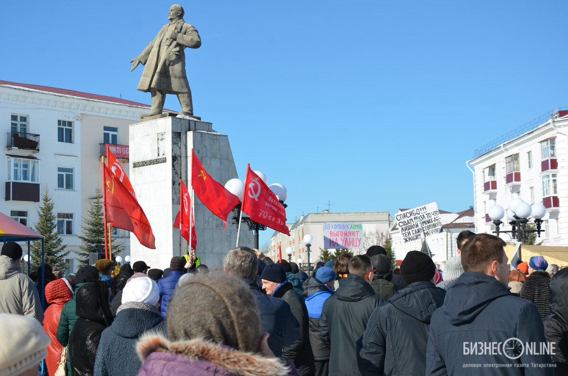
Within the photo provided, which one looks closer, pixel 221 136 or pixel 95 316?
pixel 95 316

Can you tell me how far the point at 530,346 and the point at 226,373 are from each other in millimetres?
1825

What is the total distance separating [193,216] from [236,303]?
12634mm

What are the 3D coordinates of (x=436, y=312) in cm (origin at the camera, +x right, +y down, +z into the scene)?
(88, 73, 379)

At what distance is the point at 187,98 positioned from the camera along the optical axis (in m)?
15.7

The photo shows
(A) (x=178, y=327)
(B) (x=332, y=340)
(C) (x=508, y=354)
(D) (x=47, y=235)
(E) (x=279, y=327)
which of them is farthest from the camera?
(D) (x=47, y=235)

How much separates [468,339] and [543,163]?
52.4 metres

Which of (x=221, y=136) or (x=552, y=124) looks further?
(x=552, y=124)

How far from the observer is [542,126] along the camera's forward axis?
51.4m

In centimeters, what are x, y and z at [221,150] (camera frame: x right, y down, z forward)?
(-151, -90, 1571)

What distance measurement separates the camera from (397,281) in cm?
789

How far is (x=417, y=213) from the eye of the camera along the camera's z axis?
973 inches

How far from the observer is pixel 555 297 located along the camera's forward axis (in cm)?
460

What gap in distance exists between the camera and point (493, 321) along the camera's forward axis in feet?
11.1

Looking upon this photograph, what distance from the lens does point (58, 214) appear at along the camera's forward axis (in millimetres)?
46094

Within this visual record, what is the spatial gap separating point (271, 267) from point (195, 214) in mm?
9107

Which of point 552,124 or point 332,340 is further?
point 552,124

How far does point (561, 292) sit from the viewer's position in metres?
4.58

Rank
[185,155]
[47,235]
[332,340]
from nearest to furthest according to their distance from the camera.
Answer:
1. [332,340]
2. [185,155]
3. [47,235]

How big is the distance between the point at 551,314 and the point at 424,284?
956 mm

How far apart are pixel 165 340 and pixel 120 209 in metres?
11.2

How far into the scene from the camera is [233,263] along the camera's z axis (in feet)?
15.7

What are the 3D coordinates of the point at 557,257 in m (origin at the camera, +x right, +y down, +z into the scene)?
(6.08, 1.55, 14.52)
